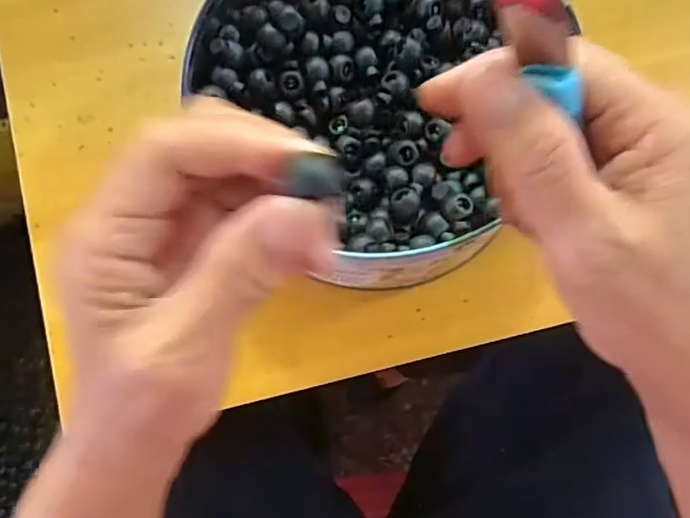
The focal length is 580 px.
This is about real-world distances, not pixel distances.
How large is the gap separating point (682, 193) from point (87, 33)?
0.343 m

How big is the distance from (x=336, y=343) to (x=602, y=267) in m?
0.184

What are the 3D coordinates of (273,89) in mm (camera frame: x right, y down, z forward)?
(-39, -90, 320)

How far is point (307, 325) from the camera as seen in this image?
13.18 inches

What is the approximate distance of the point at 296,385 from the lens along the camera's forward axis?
32.6 centimetres

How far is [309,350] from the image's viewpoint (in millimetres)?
332

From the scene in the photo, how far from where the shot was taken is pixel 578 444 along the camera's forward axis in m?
0.450

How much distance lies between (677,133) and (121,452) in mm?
198

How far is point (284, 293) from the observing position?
13.25 inches

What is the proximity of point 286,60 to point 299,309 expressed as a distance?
13.8cm

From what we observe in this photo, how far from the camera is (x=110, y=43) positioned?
36.6cm

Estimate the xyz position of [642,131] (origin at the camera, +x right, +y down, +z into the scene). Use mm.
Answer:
(89, -37, 181)

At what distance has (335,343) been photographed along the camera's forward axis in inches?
13.15

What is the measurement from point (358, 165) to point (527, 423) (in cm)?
27.5

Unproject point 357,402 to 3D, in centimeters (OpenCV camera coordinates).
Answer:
(1.6, 21.2, 83.7)

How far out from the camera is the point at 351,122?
0.328m

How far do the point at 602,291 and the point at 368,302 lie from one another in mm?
174

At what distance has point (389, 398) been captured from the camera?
0.843 meters
